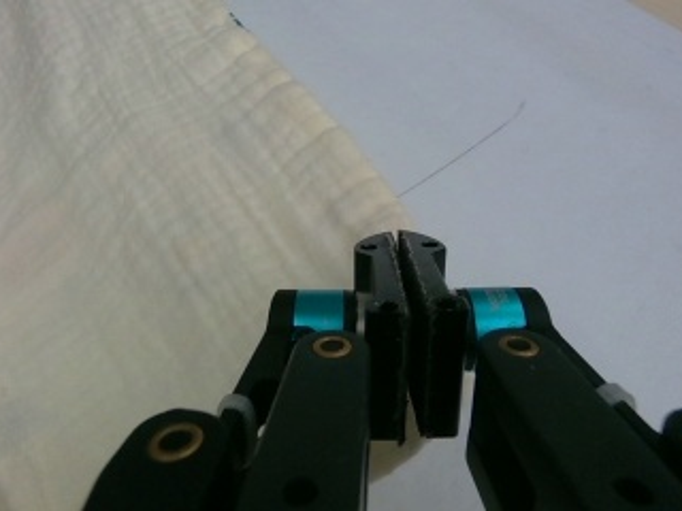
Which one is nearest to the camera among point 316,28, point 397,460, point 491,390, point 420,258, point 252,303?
point 491,390

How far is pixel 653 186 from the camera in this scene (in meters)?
0.19

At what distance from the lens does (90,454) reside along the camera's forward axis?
138 millimetres

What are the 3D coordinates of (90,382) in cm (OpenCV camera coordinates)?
(-8.0, 4.0, 14.8)

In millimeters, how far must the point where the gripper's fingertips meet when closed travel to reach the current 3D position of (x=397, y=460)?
61

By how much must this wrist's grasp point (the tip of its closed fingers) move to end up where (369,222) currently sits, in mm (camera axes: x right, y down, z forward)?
(0, -19, 59)

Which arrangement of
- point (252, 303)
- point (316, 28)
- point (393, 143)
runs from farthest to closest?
point (316, 28), point (393, 143), point (252, 303)

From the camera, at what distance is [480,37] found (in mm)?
240

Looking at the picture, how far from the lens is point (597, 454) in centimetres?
4.9

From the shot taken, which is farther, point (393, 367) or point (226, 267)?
point (226, 267)

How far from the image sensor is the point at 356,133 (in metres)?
0.20

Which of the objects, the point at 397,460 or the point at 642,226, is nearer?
the point at 397,460

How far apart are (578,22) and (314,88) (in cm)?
15.2

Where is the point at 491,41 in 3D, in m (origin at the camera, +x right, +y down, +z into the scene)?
(0.078, -0.111, 0.238)

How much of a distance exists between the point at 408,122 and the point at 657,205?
0.356 feet

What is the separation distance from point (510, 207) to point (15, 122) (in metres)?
0.22

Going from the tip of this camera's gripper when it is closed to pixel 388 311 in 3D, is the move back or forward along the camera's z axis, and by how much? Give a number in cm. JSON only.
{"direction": "back", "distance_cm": 3.2}

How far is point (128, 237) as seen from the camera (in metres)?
0.18

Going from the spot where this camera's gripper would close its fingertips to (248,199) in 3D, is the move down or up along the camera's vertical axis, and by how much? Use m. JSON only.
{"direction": "up", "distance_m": 0.029}

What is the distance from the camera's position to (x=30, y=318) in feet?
0.52

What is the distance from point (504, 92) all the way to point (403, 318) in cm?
17.7

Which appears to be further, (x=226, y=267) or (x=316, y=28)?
(x=316, y=28)

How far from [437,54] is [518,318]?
189 millimetres

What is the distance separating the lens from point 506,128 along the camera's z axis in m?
0.21

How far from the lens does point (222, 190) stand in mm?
187

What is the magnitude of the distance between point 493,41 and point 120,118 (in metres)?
0.19

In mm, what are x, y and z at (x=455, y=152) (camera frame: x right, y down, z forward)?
(49, -45, 199)
